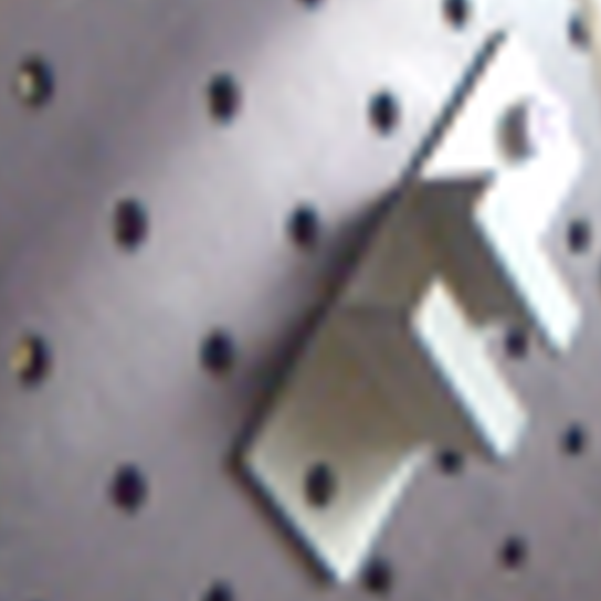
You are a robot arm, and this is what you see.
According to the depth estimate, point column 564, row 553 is 239 mm from the camera.
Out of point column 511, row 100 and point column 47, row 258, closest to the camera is point column 47, row 258.
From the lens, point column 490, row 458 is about 197 mm away.
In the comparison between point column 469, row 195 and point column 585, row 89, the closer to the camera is point column 469, row 195.
